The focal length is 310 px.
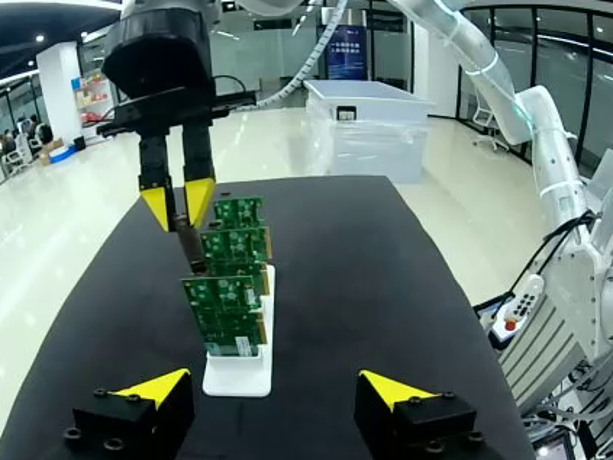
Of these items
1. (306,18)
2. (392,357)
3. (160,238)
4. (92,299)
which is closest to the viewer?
(392,357)

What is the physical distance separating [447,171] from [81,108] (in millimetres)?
6256

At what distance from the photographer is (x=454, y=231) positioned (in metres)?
2.041

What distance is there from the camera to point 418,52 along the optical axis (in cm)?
444.6

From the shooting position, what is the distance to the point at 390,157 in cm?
242.8

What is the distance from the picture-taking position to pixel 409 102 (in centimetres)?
220.3

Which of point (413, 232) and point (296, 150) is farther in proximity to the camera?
point (296, 150)

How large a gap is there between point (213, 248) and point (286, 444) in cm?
22.4

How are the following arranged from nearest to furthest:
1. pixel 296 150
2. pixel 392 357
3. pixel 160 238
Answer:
pixel 392 357 < pixel 160 238 < pixel 296 150

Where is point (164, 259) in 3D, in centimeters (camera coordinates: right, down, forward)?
(-26.3, 5.0, 52.2)

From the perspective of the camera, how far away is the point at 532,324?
0.569 m

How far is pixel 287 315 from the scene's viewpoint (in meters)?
0.410

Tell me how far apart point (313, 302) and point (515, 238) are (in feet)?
7.383

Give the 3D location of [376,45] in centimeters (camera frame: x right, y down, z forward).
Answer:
(125.3, -322.9, 454.1)

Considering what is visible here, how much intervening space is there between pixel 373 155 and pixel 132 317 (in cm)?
228.5

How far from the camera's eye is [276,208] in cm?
67.4

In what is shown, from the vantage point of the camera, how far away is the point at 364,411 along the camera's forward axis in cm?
9.8

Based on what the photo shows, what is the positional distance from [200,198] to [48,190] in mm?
4585

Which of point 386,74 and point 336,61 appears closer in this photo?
point 336,61

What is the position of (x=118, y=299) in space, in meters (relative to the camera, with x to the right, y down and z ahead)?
(-0.312, 0.110, 0.427)

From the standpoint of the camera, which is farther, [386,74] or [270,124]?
[386,74]

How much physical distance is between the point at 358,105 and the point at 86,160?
440.7 centimetres

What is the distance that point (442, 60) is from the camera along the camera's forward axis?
4303 mm
